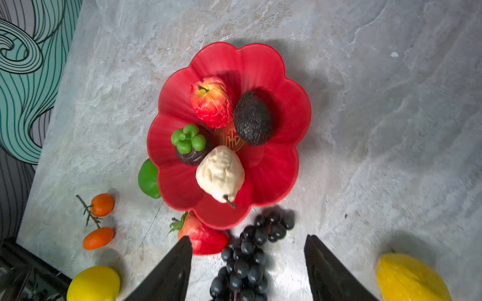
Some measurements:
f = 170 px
Operator: Suppose someone at the camera is told the glossy yellow plastic lemon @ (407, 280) is rightward of the red apple. Were they told the truth?
Robot: yes
Operator: To touch the glossy yellow plastic lemon, would the camera have to travel farther than the red apple is from it?
Robot: no
Operator: Would swinging the camera right bring the glossy yellow plastic lemon closer to the middle of the image?
Robot: yes
Operator: If a depth image from this camera shows near things brighter, would the red apple appear darker than the glossy yellow plastic lemon?
Robot: yes
